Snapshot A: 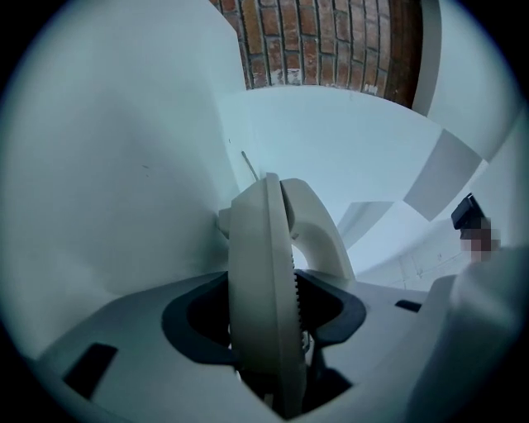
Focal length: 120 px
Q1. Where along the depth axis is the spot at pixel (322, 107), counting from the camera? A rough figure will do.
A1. It's 0.25 metres away.

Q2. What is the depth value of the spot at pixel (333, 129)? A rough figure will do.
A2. Looks like 0.29 metres.

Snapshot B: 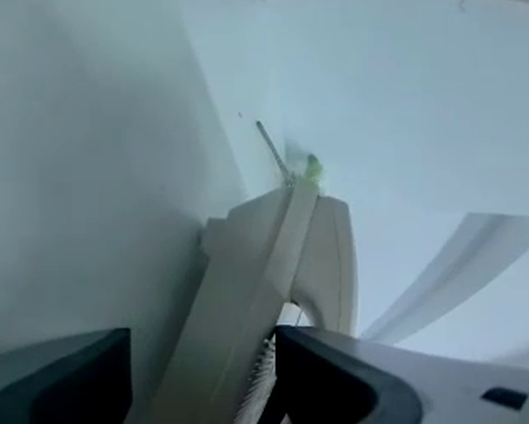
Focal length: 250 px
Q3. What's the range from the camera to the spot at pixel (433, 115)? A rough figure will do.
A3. The depth is 0.37 metres.

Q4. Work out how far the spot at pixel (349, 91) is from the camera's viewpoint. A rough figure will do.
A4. Looks like 0.37 metres.

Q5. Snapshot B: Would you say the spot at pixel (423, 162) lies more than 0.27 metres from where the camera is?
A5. Yes.

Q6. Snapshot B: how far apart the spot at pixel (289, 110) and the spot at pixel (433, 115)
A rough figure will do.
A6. It's about 0.23 metres.

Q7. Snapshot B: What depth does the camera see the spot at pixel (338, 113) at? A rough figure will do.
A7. Approximately 0.40 metres.

